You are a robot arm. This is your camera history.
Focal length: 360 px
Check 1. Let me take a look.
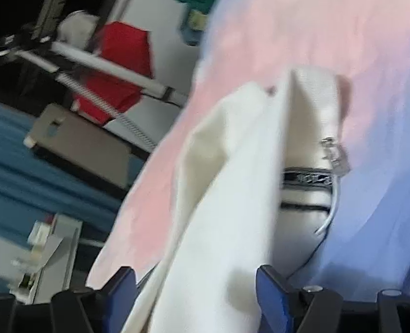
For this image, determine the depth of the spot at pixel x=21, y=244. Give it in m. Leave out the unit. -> 2.08
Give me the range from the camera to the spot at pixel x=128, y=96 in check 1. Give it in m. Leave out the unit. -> 1.39
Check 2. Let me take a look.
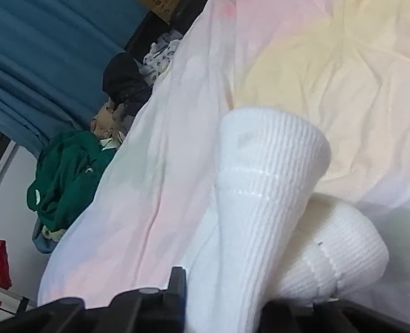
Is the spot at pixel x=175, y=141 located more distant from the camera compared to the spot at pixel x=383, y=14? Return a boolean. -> True
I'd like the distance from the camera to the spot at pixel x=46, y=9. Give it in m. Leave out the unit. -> 1.55
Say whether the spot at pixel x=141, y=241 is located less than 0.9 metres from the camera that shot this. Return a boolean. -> True
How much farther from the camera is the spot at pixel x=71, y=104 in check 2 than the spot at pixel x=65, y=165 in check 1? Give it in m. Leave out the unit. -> 0.57
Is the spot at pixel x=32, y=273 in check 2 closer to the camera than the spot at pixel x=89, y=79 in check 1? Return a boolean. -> False
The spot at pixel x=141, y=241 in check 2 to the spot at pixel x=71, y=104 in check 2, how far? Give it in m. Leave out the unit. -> 1.37
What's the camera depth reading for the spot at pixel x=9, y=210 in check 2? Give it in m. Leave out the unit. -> 1.59
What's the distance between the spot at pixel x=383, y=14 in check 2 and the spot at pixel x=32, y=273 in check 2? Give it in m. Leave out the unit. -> 1.80
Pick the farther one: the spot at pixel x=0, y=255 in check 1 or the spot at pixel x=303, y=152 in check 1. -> spot at pixel x=0, y=255 in check 1
